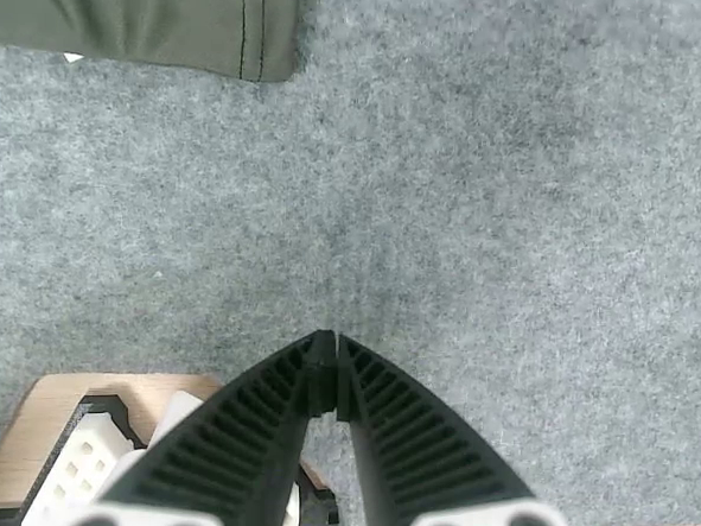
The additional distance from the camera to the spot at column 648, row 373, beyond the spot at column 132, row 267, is 4.0 centimeters.
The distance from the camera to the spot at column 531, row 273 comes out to 23.5 centimeters.
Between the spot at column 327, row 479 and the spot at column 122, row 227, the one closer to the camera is the spot at column 122, row 227.
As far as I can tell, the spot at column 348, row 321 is 23.0 centimeters from the camera.
